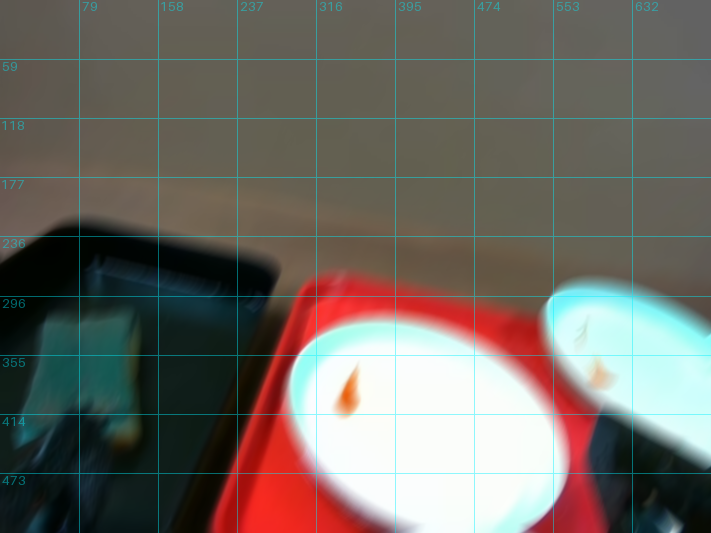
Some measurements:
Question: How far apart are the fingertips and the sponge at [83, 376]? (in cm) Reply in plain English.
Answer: approx 23.3 cm

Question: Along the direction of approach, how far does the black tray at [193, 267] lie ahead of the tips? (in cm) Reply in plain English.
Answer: 29.0 cm.

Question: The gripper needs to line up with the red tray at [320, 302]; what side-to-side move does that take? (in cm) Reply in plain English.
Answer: Estimate: 2.7 cm left.

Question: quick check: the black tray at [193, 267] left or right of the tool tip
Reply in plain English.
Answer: The answer is left.

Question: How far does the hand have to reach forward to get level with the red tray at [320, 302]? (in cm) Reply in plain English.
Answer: Something like 30.1 cm.

